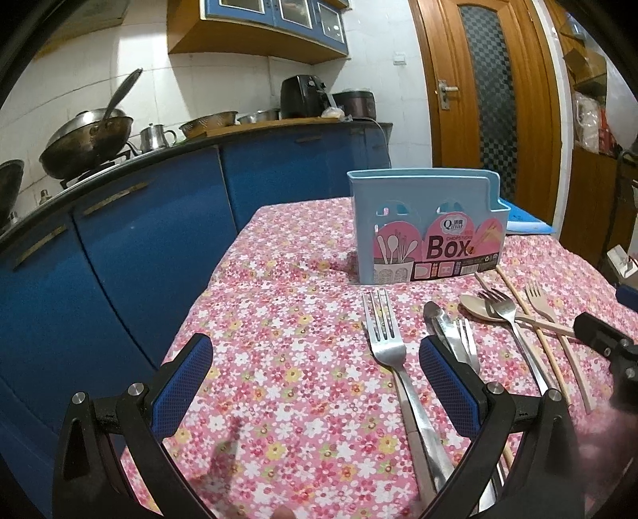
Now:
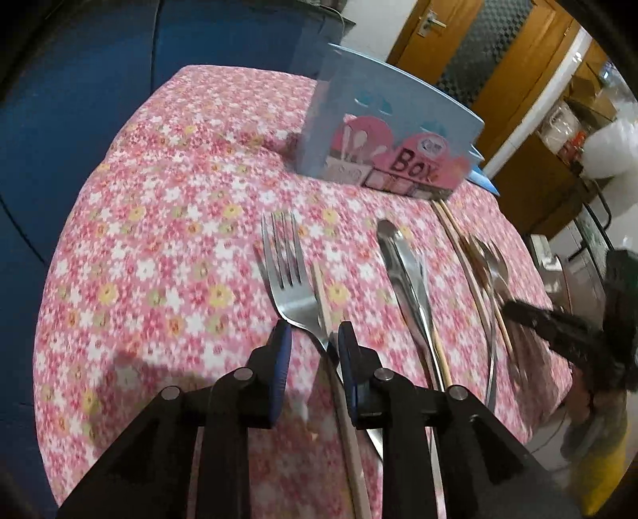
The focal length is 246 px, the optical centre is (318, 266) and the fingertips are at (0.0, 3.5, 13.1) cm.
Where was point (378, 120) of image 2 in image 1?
[400, 222]
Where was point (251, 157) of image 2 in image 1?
[322, 279]
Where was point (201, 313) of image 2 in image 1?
[278, 385]
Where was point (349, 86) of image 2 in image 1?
[369, 203]
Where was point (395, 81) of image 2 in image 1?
[399, 185]
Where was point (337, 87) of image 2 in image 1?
[361, 207]
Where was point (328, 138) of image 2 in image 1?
[370, 250]
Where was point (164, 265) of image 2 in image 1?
[255, 356]
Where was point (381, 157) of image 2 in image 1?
[416, 251]
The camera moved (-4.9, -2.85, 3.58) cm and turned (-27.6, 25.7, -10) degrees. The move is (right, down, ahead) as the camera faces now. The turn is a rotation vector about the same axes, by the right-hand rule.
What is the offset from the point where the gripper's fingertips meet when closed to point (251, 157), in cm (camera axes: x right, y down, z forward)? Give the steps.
Same point in image 1: (322, 279)
Lens distortion: too large to triangulate
Estimated depth ≈ 21.0 cm
Right of the camera ≈ -6.3 cm
Down from the camera ≈ -10.2 cm
From the fingertips = (right, down, depth) - fingertips = (-6.3, -10.2, 21.0) - (0.0, 3.5, 13.1) = (-6.3, -13.7, 7.9) cm
Between the fingers? no
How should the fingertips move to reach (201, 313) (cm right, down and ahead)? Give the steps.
Same point in image 1: (278, 385)
Lens distortion: too large to triangulate
Estimated depth ≈ 11.5 cm
Right of the camera ≈ -6.0 cm
Down from the camera ≈ 2.4 cm
From the fingertips = (right, down, depth) - fingertips = (-6.0, 2.4, 11.5) - (0.0, 3.5, 13.1) = (-6.0, -1.1, -1.6) cm
Between the fingers? no
